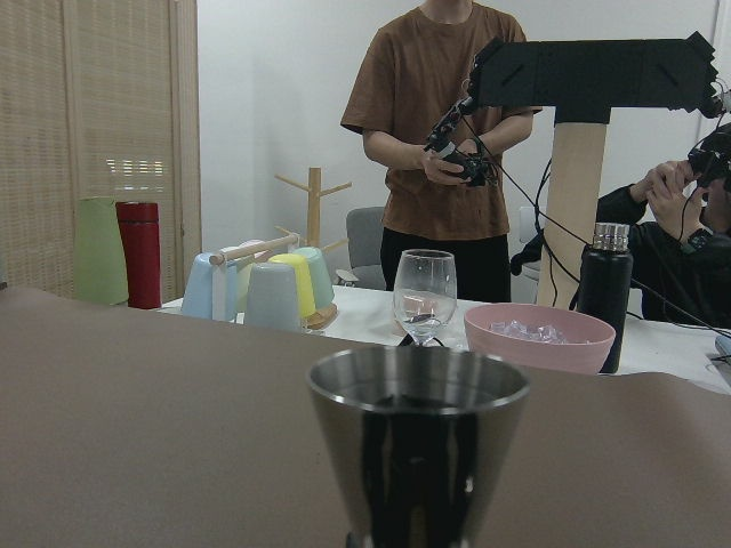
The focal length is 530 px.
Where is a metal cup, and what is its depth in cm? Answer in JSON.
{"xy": [417, 421], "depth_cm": 12.7}
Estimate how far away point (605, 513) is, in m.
0.302
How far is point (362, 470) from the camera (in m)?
0.135
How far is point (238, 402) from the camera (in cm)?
42.2
